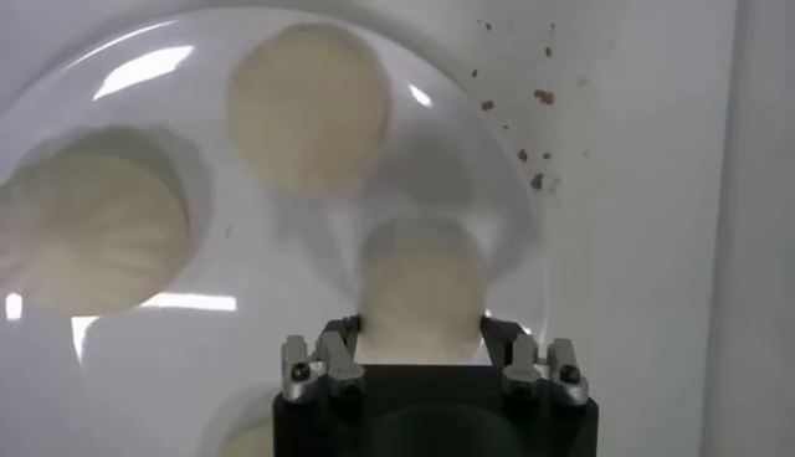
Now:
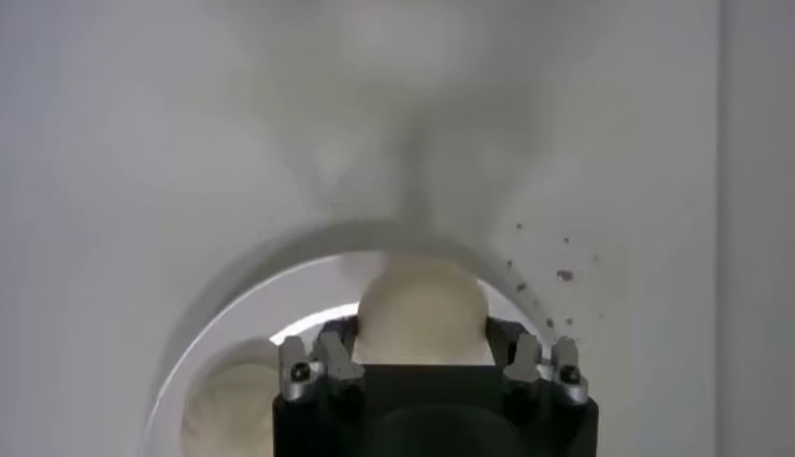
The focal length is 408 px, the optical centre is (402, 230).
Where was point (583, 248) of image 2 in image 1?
[568, 65]
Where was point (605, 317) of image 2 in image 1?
[592, 156]
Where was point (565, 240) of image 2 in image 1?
[547, 52]
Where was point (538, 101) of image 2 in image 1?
out of view
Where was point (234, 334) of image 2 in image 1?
[78, 116]
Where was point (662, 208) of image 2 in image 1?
[669, 24]
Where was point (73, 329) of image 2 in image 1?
out of view
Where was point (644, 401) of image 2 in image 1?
[632, 264]
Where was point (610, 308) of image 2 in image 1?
[598, 145]
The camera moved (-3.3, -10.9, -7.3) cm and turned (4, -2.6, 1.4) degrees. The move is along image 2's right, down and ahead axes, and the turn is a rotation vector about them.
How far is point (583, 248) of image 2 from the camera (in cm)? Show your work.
Match in image 1: (568, 65)
Lens distortion: small
Corrected for the turn = (568, 65) rotated by (-4, 2.6, -1.4) degrees = (582, 90)
Shift in y = 90 − 248 = -158 px
Pixels from centre = 90 − 230 = -140 px
Depth = (focal length × move down − pixels from centre × move ahead) ÷ shift = (408 × (-10.9) − (-140) × (-7.3)) ÷ (-158) = (-4447.2 − 1022) ÷ (-158) = -5469.2 ÷ (-158) = 34.6 cm
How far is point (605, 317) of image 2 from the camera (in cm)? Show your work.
Match in image 1: (592, 156)
Lens distortion: small
Corrected for the turn = (592, 156) rotated by (-4, 2.6, -1.4) degrees = (611, 179)
Shift in y = 179 − 317 = -138 px
Pixels from centre = 179 − 230 = -51 px
Depth = (focal length × move down − pixels from centre × move ahead) ÷ shift = (408 × (-10.9) − (-51) × (-7.3)) ÷ (-138) = (-4447.2 − 372.3) ÷ (-138) = -4819.5 ÷ (-138) = 34.9 cm
